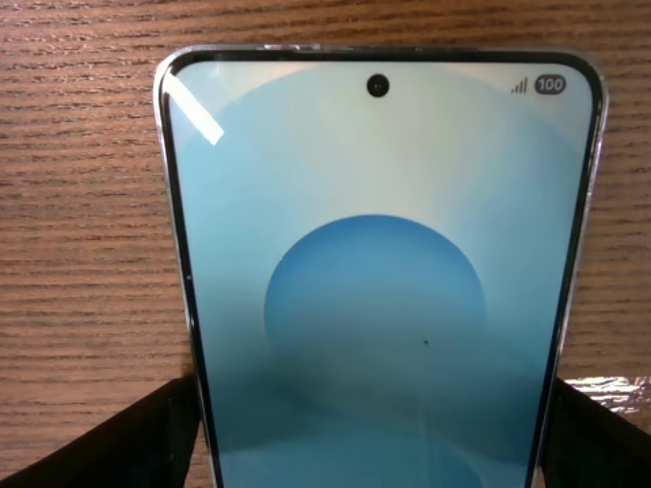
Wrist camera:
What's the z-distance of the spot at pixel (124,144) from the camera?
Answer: 82 mm.
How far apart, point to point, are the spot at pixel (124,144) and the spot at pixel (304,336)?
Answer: 48 mm.
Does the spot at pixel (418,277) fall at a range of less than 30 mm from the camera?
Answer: No.
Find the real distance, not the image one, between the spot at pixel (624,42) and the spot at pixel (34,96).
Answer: 101 mm.
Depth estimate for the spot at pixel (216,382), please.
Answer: 88 mm.
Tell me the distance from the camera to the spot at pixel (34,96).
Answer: 81 mm.
